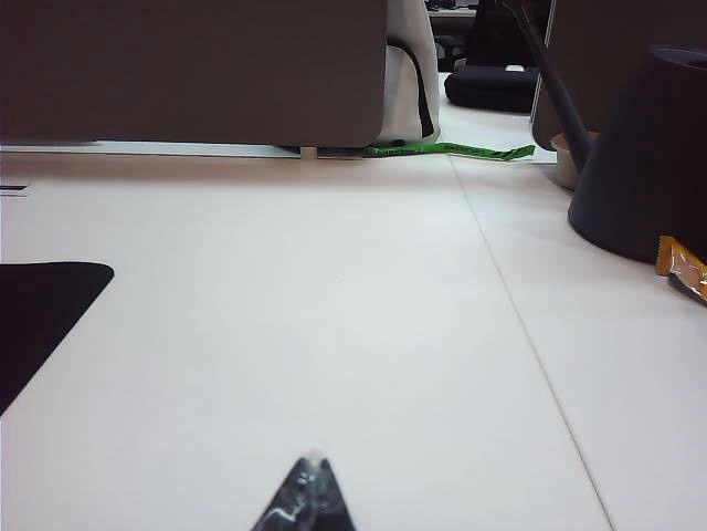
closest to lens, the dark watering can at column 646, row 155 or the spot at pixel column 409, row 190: dark watering can at column 646, row 155
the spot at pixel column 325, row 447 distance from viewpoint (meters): 0.28
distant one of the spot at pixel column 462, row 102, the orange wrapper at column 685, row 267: spot at pixel column 462, row 102
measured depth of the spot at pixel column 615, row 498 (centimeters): 26
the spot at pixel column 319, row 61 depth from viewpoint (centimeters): 63
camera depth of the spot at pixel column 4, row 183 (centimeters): 60
